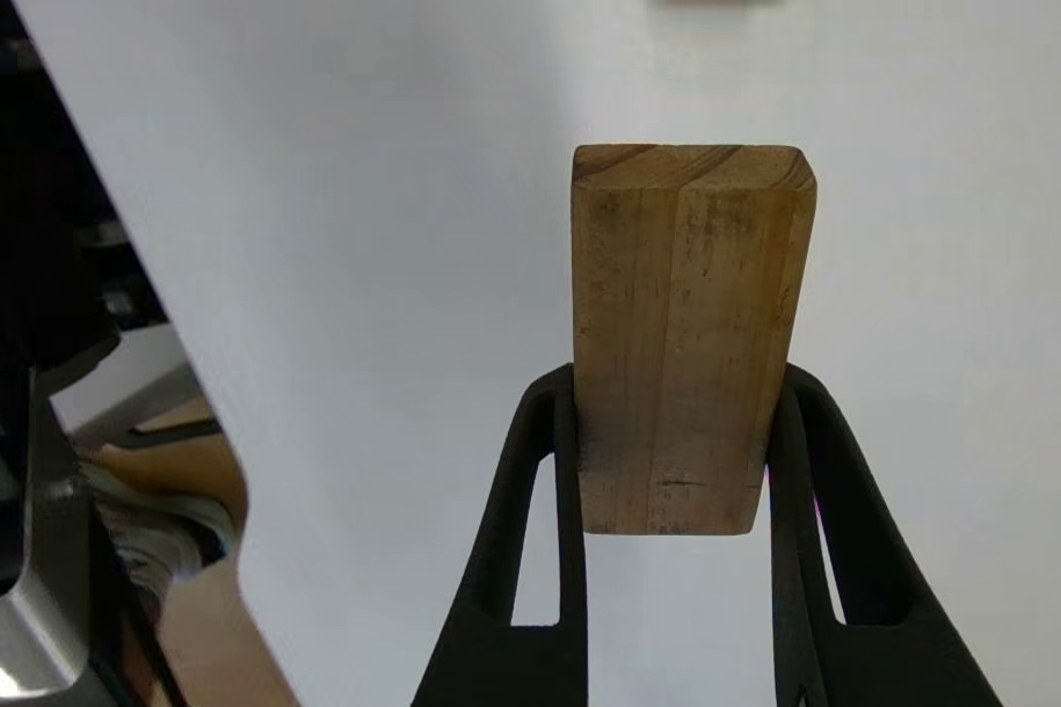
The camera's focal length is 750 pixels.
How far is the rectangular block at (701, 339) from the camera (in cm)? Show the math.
True span ~ 3.2 cm
Edge pixels: (573, 339), (790, 339)
Apparent span = 790 - 573 = 217 px
Distance = focal length * true span / apparent span = 750 * 3.2 / 217 = 11.1 cm
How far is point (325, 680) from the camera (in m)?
0.334
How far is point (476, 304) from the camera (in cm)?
27.0
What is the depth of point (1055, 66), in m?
0.260
